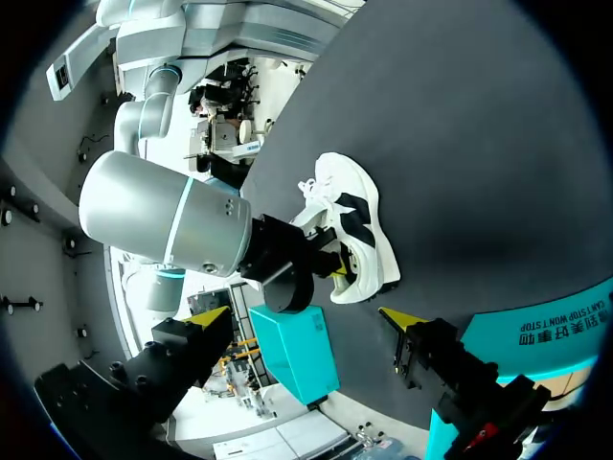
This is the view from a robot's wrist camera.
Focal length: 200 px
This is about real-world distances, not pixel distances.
the spot at (334, 166) / the spot at (267, 124) distance: 2.704 m
the spot at (456, 269) / the spot at (241, 268) distance: 0.297 m
the spot at (366, 238) / the spot at (344, 216) distance: 0.050 m
the spot at (456, 269) or the spot at (366, 238) farther away: The spot at (366, 238)
estimated depth of the spot at (241, 268): 0.240 m
